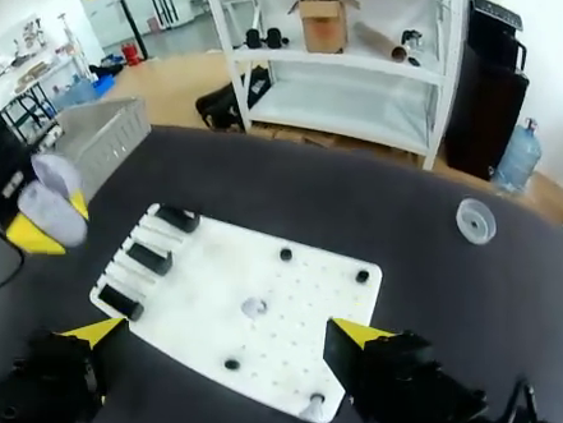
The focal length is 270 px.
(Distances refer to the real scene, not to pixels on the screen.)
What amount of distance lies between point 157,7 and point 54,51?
179.4 centimetres

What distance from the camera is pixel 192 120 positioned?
1.914 meters

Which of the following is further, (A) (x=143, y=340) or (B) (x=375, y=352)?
(A) (x=143, y=340)

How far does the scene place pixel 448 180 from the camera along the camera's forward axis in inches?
13.19

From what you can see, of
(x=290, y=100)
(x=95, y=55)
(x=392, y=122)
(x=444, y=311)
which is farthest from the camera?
(x=95, y=55)

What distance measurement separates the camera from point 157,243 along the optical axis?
297mm

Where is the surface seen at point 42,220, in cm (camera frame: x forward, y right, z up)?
(10.7, -13.1, -0.3)

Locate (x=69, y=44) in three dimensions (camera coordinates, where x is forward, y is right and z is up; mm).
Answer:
(2668, -3169, 2809)

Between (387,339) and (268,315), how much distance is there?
0.174m

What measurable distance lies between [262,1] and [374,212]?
5.656ft

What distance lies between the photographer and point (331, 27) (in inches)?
38.84

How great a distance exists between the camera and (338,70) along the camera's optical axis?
5.464ft

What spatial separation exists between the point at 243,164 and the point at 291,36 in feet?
4.545

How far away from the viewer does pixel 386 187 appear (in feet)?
1.097

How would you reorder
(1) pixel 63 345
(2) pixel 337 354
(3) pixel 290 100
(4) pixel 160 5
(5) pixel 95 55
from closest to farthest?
(1) pixel 63 345, (2) pixel 337 354, (3) pixel 290 100, (4) pixel 160 5, (5) pixel 95 55

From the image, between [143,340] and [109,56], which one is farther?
[109,56]

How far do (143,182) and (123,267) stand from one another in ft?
0.521

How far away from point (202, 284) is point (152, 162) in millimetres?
259

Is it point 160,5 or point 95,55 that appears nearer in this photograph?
point 160,5

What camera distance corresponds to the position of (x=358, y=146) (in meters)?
1.540

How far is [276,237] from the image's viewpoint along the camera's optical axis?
0.982ft

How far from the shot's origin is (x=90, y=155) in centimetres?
35.3

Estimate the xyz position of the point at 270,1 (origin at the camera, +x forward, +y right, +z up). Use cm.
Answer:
(134.3, -0.4, 133.7)
